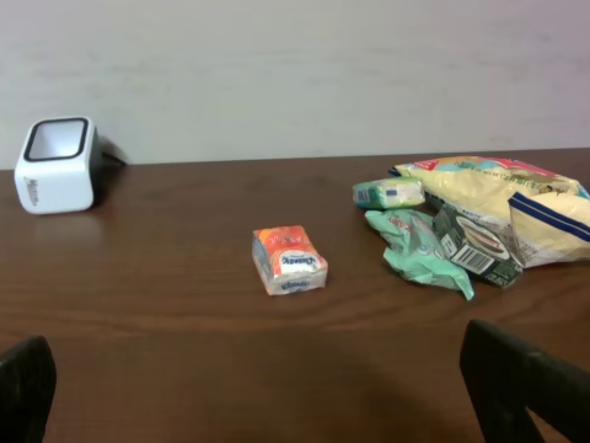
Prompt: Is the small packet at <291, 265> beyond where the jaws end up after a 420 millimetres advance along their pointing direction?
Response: no

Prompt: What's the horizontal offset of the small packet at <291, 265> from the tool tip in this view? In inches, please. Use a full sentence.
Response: To line the gripper up with the small packet at <291, 265>, it needs to move 1.4 inches right.

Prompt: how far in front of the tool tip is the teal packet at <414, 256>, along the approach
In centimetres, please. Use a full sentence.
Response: The fingertips would come level with the teal packet at <414, 256> after a forward move of 24.8 centimetres.

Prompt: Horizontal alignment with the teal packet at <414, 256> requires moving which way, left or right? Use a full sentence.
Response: In the photo, the teal packet at <414, 256> is found to the right of the gripper.

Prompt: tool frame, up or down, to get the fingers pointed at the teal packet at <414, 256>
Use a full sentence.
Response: For pointing at the teal packet at <414, 256>, the required vertical shift in the gripper frame is down.

